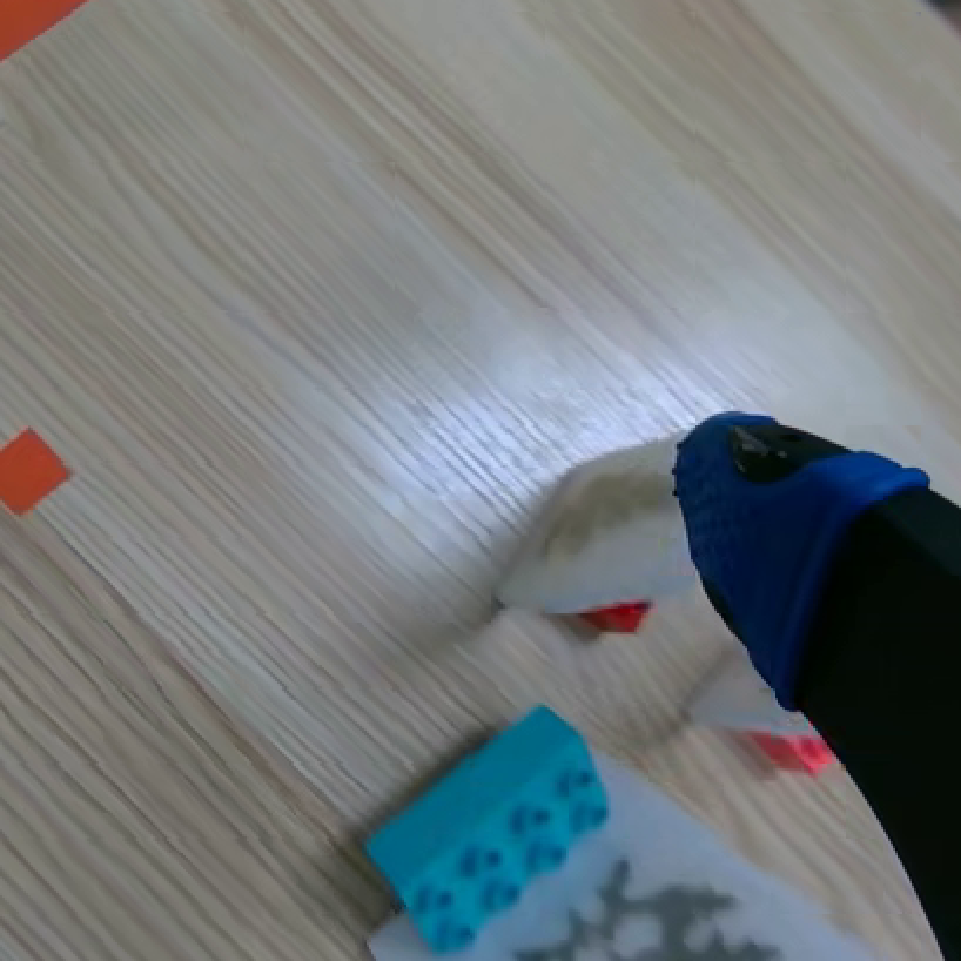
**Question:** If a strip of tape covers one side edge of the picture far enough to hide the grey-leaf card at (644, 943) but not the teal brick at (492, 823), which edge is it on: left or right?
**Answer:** Right.

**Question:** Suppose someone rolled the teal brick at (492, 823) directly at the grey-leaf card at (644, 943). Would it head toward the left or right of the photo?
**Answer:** Right.

